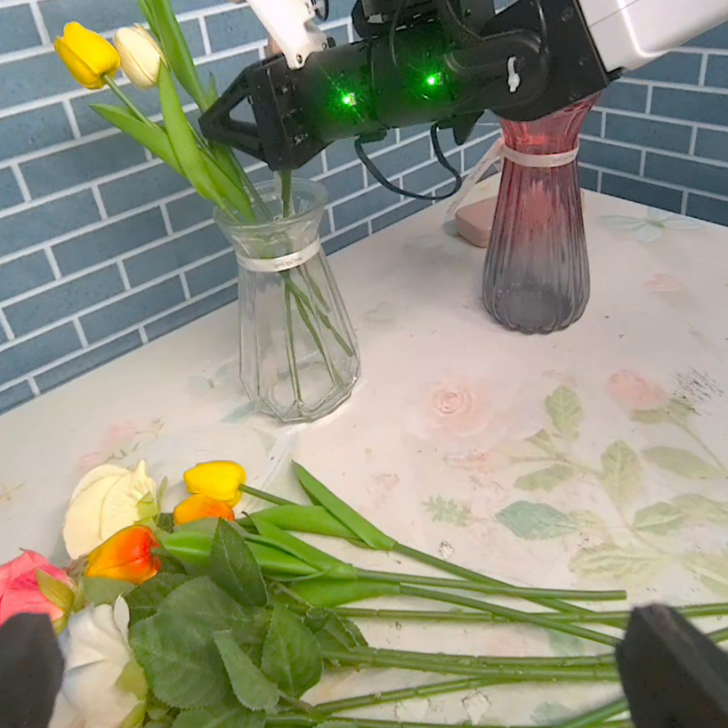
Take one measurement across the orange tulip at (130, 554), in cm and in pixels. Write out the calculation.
Physical size: about 4.1 cm
Edge pixels: (89, 554), (156, 554)
Size in pixels = 156 - 89 = 67 px
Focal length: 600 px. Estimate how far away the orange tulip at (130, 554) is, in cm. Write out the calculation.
Distance = focal length * physical size / size in pixels = 600 * 4.1 / 67 = 36.7 cm
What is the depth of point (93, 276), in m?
0.633
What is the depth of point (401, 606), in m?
0.375
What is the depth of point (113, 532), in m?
0.404
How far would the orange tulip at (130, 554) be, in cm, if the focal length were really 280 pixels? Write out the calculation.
Distance = focal length * physical size / size in pixels = 280 * 4.1 / 67 = 17.1 cm
